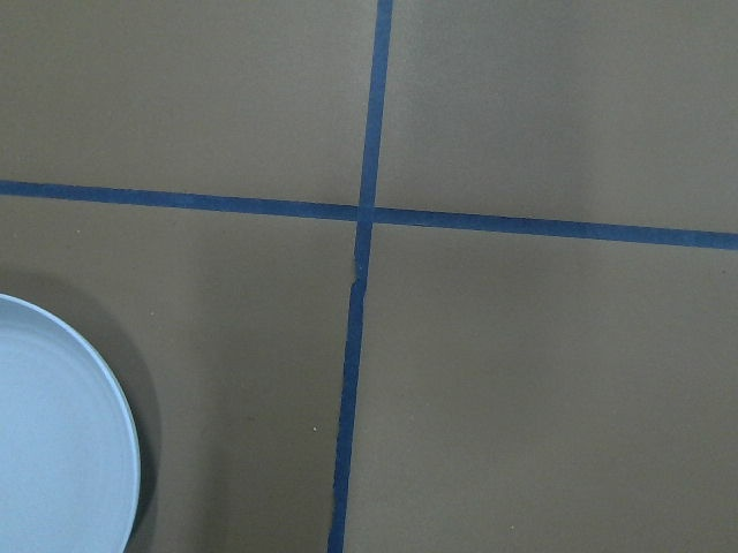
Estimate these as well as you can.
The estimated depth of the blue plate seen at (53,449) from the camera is 14.0 inches.
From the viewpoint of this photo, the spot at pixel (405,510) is 13.4 inches away.
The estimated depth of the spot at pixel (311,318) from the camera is 13.7 inches.
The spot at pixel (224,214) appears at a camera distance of 14.0 inches.
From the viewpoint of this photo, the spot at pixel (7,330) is 14.0 inches away.
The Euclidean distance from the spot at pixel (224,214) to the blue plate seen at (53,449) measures 7.6 inches.
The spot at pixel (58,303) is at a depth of 14.3 inches.
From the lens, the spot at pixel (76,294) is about 14.2 inches away.
